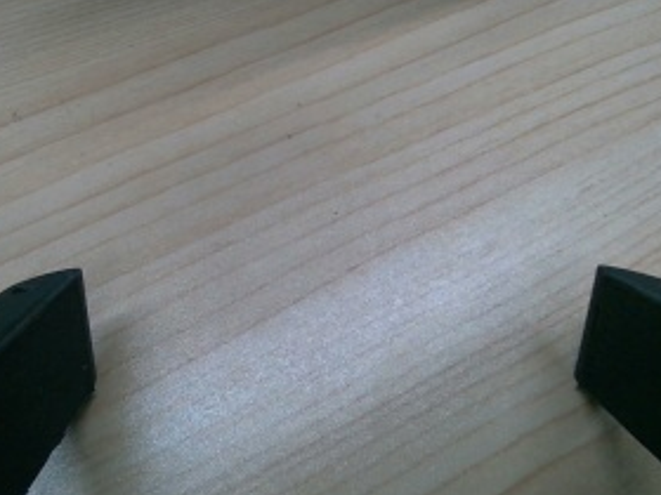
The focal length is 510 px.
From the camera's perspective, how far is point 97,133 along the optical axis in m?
0.131

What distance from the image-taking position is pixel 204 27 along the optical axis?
0.491 ft

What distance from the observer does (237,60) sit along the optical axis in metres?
0.145

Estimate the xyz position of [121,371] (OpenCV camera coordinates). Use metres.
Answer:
(-0.045, 0.026, 0.105)

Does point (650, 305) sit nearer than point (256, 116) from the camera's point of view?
Yes

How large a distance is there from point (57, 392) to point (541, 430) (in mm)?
94

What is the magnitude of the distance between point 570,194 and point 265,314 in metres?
0.082

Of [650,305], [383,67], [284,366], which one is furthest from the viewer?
[383,67]

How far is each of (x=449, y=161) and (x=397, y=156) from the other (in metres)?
0.014

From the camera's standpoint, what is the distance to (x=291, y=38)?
0.491 feet

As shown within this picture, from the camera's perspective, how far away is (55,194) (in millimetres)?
122

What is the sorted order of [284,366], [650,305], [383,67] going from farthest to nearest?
[383,67], [284,366], [650,305]

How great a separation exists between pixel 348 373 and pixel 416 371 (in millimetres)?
15

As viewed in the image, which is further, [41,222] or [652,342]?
[41,222]

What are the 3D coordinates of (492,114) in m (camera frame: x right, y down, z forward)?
(0.043, -0.036, 0.145)

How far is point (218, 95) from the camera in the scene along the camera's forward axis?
0.139 meters

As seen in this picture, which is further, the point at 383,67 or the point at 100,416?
the point at 383,67

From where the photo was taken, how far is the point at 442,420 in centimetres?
10.8

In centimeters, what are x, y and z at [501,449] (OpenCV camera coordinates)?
(3.4, 4.1, 10.7)

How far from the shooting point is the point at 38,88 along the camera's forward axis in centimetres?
13.6

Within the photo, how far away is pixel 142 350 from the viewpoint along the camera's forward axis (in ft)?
0.351

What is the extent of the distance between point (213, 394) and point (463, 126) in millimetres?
95

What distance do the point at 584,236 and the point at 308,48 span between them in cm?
8.9
